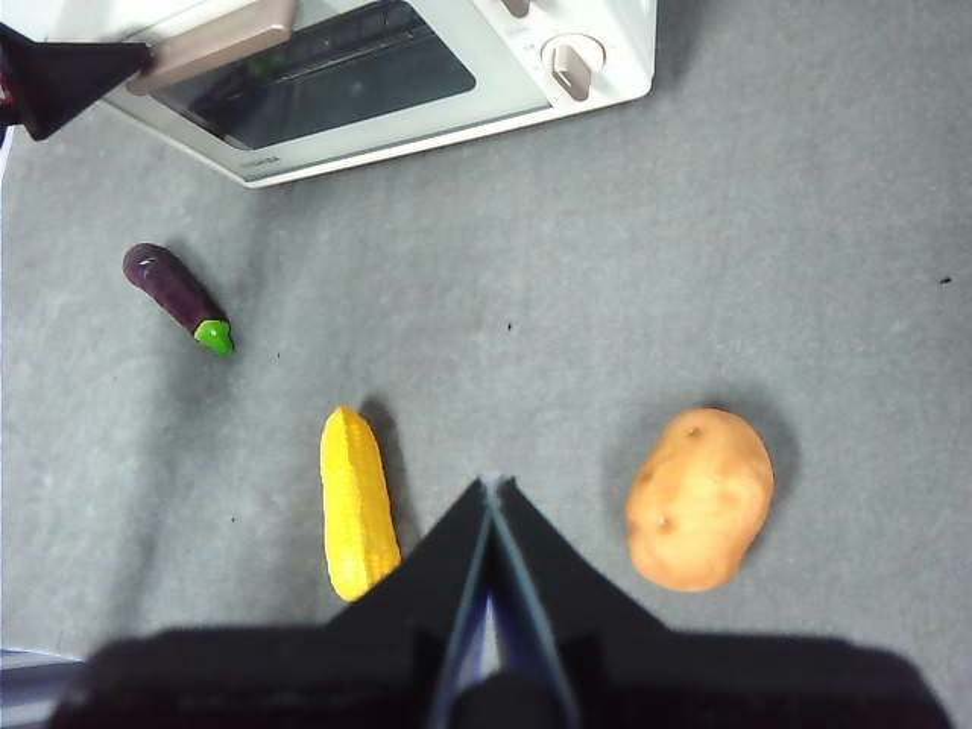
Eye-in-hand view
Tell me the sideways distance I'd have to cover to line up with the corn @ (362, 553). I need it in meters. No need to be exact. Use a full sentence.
Seen from the wrist camera, the corn @ (362, 553) is offset from the fingertips by 0.08 m left.
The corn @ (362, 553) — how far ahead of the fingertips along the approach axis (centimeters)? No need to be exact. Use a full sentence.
Along where the gripper points, the separation between its tips and the corn @ (362, 553) is 24 cm.
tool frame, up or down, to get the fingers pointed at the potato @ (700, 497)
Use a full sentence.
In the gripper's frame, the vertical direction toward the potato @ (700, 497) is down.
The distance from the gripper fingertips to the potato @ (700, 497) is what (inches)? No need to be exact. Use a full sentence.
The gap between the jaw tips and the potato @ (700, 497) is about 9 in.
